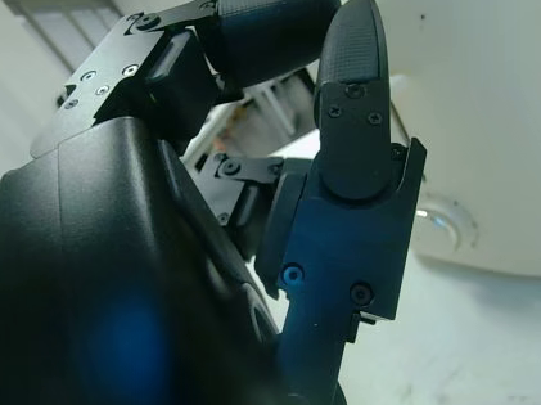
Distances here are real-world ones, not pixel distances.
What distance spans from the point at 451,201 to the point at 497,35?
7.7cm

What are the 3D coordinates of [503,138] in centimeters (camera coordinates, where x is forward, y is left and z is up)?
(15.5, -9.5, 2.6)

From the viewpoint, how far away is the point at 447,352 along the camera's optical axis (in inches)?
7.80

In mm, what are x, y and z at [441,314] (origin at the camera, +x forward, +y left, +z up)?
(219, -101, -66)

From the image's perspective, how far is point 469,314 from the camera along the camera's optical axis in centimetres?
20.8

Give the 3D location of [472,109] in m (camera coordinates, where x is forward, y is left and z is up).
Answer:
(0.153, -0.081, 0.037)

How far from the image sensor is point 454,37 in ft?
0.46

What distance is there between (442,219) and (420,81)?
0.07m

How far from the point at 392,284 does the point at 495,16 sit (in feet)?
0.38

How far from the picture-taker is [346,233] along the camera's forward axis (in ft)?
0.25

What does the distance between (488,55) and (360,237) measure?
10.8 cm

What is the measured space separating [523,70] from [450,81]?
25 mm

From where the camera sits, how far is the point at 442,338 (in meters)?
0.21

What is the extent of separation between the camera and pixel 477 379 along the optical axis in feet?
0.58

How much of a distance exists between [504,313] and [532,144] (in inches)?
3.73

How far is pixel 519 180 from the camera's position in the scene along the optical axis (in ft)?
0.53

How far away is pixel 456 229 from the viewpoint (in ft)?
0.62

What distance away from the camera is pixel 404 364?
0.682ft
